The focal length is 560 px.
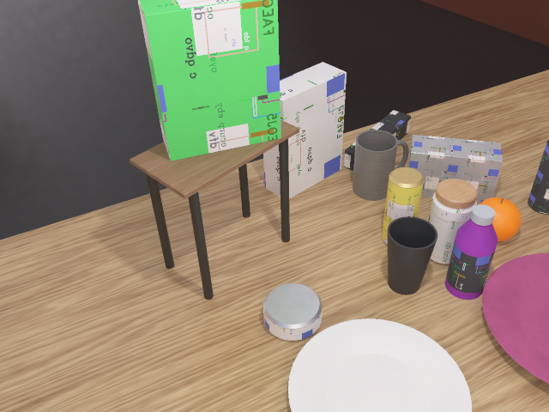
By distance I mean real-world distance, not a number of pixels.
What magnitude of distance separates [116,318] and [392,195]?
461 millimetres

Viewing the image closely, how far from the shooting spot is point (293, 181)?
40.41 inches

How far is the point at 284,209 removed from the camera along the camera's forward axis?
904 millimetres

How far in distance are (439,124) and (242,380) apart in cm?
76.4

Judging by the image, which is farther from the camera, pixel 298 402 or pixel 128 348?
pixel 128 348

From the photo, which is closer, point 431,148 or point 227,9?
point 227,9

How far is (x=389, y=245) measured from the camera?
81.1 cm

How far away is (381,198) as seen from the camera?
103.1cm

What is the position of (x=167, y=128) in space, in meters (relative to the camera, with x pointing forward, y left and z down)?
(0.734, 0.141, -0.102)

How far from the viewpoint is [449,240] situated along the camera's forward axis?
86.0cm

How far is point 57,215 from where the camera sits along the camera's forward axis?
2017 millimetres

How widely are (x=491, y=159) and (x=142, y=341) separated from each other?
646mm

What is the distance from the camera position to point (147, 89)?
2763 mm

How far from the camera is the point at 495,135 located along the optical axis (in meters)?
1.19

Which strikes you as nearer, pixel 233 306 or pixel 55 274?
pixel 233 306

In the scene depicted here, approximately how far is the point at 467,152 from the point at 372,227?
0.702 ft

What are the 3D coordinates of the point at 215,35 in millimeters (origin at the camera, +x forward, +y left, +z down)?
(679, 72, -208)
